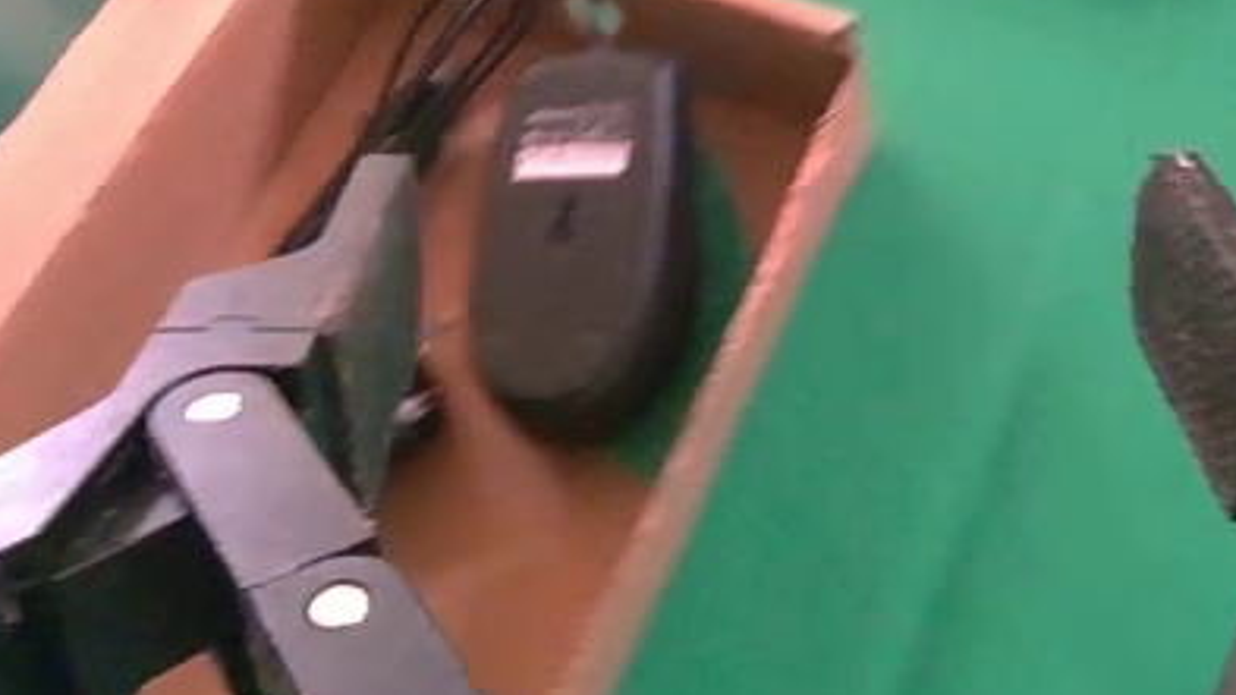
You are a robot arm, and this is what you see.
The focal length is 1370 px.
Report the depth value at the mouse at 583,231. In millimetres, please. 340
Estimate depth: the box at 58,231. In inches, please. 14.8
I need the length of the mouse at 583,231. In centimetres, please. 10.3
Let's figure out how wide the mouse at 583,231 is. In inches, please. 2.2
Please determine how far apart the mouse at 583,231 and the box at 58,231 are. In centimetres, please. 15.2
